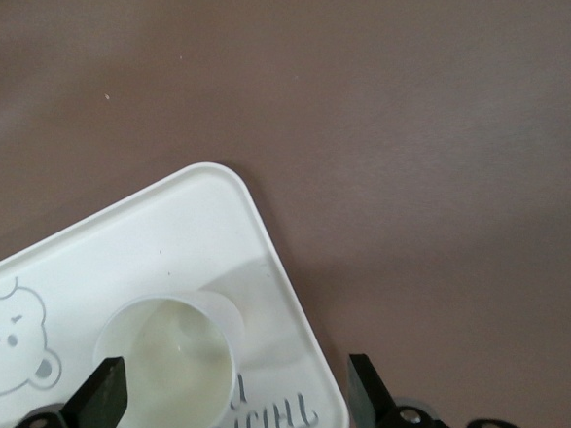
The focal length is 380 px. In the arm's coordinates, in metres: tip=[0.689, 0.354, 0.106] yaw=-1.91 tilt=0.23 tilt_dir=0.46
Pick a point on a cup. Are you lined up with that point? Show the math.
Cup: pixel (178, 340)
Going straight down, the gripper lands at: (269, 315)
Offset right in the image ≈ -0.067 m
Offset up in the image ≈ -0.020 m
Image right, in the arm's axes = (cos(yaw), sin(yaw)) = (cos(-1.91), sin(-1.91)) = (-0.333, -0.943)
Image up, in the arm's axes = (-sin(yaw), cos(yaw)) = (0.943, -0.333)
Move = offset right * image right + offset up * image up = -0.067 * (-0.333, -0.943) + (-0.020) * (0.943, -0.333) = (0.003, 0.070) m
New position = tip + move = (0.689, 0.354) + (0.003, 0.070) = (0.692, 0.424) m
Length of the move = sqrt(0.003^2 + 0.070^2) = 0.070 m
Lined up (within 0.02 m)? 0.070 >= 0.02, so no
